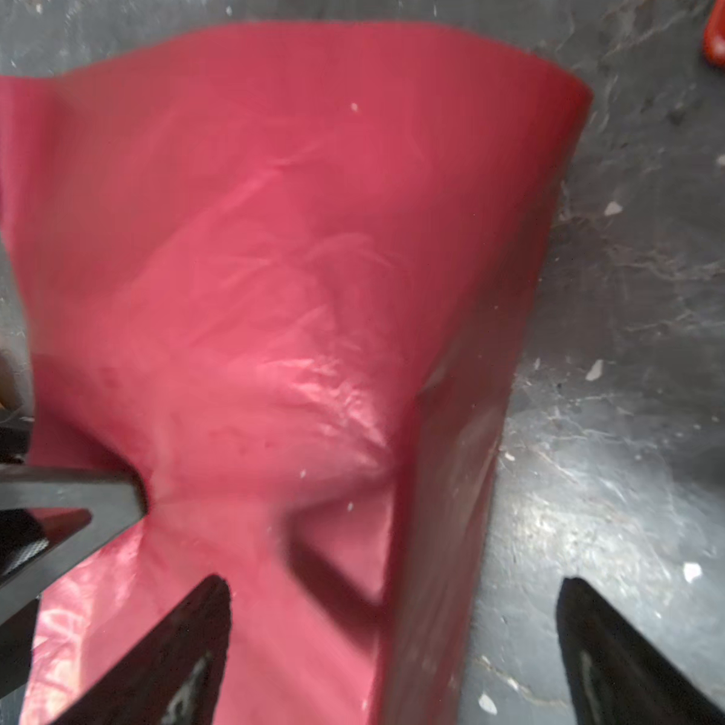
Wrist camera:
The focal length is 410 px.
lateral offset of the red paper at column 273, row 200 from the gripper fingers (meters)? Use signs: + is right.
-0.022

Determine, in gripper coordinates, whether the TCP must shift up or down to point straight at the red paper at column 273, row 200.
up

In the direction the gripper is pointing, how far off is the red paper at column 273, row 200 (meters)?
0.022

